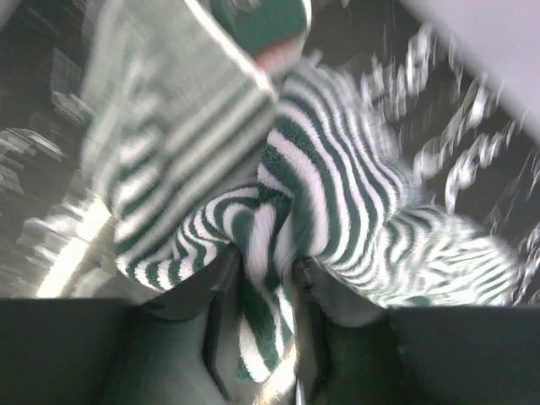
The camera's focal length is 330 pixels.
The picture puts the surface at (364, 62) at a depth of 28.2cm.
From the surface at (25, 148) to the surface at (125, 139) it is 7.9cm.
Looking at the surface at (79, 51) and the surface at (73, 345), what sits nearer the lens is the surface at (73, 345).
